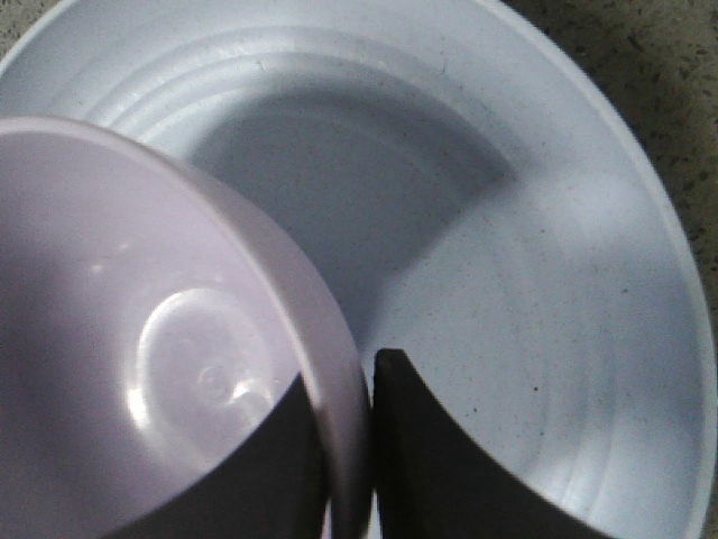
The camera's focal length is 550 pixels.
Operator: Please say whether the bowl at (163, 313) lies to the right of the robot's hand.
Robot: no
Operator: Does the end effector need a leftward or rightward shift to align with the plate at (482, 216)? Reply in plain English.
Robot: The lateral correction needed for the plate at (482, 216) is to the right.
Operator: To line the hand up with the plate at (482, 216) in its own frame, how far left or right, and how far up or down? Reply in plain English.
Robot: To center the plate at (482, 216) on the tool axis, the gripper moves 3.1 centimeters right and 2.9 centimeters up.
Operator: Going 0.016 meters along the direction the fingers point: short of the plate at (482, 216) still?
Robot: yes
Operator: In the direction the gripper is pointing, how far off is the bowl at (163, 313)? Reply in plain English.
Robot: The forward offset of the bowl at (163, 313) from the gripper's fingertips along the tool axis is 4.4 centimeters.
